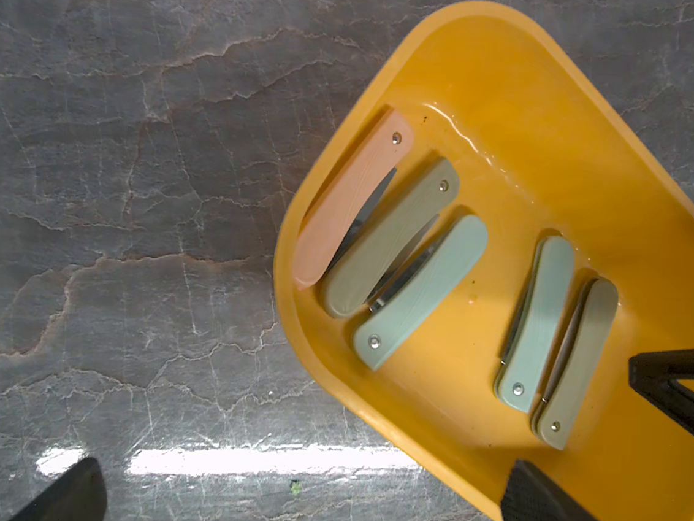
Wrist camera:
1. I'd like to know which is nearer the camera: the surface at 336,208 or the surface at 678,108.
The nearer one is the surface at 336,208.
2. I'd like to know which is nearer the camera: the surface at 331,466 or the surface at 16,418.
The nearer one is the surface at 16,418.
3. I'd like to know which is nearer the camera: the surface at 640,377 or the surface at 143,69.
The nearer one is the surface at 143,69.
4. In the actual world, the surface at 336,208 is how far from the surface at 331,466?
My estimate is 128mm.
